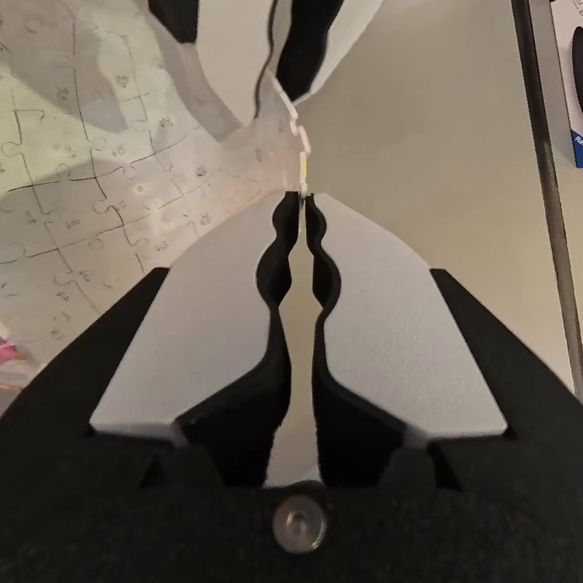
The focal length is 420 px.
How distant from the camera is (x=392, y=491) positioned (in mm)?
57

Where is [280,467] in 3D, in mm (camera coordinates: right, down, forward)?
(-5, 105, 279)

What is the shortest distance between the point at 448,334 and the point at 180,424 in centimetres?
4.9

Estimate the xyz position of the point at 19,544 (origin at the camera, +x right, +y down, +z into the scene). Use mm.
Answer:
(-32, 29, 56)

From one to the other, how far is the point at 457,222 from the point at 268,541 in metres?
0.300

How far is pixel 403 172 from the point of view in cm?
27.5

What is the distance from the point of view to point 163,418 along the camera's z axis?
0.224 feet

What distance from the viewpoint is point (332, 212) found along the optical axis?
0.111 metres

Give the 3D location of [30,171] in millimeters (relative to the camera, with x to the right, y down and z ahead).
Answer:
(-71, -34, 114)

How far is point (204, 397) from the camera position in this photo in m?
0.070

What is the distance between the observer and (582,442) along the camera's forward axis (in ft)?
0.211

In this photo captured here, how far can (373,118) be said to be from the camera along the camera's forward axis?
0.834 ft

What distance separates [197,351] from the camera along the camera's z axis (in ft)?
0.253

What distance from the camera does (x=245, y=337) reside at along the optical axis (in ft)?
0.261
